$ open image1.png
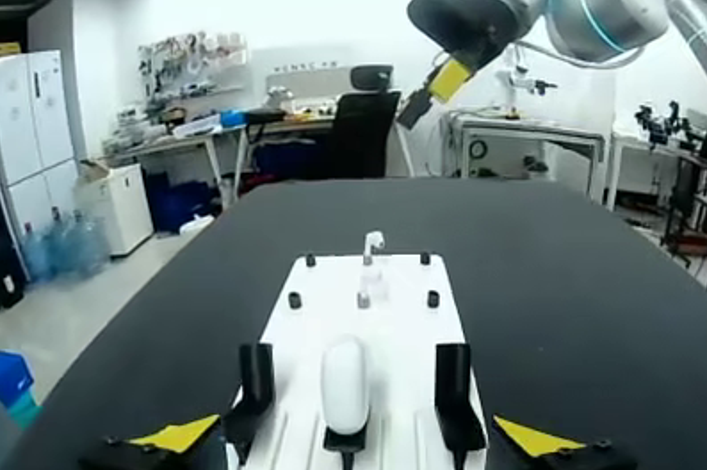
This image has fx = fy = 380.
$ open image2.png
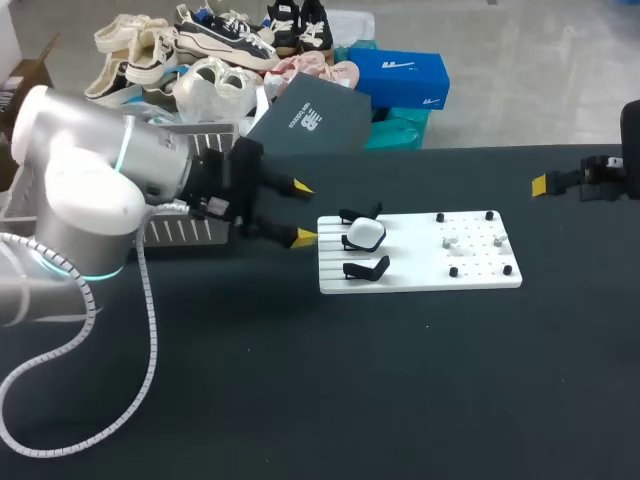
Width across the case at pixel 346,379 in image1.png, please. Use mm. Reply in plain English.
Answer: The physical width of the case at pixel 346,379 in image1.png comes out to 23mm.
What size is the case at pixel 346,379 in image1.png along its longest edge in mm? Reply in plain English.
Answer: The real-world length of the case at pixel 346,379 in image1.png comes to approximately 49mm.
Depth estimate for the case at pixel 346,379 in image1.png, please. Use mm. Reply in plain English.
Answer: In camera coordinates, the case at pixel 346,379 in image1.png has a depth of 181mm.
